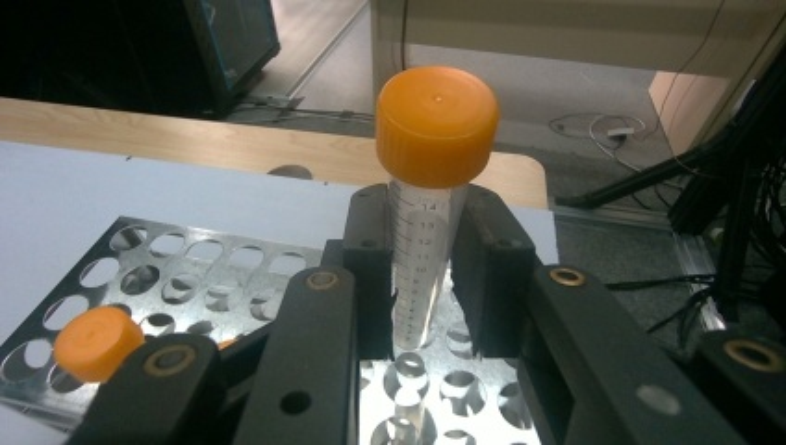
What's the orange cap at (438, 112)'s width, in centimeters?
Around 1.7 centimeters, I'd say.
